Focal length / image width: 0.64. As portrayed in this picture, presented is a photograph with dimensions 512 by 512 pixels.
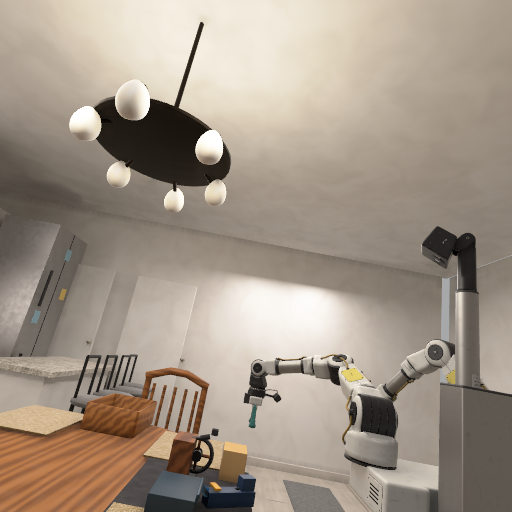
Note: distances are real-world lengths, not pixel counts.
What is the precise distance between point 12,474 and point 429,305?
5174 mm

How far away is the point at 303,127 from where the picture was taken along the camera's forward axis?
8.224 feet

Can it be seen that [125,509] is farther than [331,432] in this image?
No

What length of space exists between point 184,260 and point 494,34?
419.7 cm

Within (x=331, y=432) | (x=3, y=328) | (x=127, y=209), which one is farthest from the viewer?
(x=127, y=209)

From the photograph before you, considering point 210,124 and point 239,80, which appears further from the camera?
point 210,124

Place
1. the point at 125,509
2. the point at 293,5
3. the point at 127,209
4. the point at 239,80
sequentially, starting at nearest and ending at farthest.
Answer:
the point at 125,509 < the point at 293,5 < the point at 239,80 < the point at 127,209

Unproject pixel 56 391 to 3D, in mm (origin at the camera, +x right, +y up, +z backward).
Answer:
(-1816, -1234, -3032)

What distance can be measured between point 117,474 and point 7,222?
407.6 centimetres

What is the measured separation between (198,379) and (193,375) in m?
0.04

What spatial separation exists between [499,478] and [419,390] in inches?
181.58

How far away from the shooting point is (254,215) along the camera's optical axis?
421.6 cm

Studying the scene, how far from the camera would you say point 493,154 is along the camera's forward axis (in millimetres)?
2412

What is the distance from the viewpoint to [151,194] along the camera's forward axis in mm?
4179

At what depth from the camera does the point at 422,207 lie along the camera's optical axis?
329.0 centimetres

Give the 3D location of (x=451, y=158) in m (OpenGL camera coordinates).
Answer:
(1.488, 0.742, -2.535)

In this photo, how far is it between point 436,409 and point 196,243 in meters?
4.12

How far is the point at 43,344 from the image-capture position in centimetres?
429.1

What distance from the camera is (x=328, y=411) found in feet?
14.75

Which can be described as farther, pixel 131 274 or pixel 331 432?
pixel 131 274

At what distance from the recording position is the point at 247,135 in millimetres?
2719

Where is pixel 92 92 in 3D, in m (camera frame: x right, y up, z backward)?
(-1.259, 1.259, -2.565)

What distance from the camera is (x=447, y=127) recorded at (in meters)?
2.25
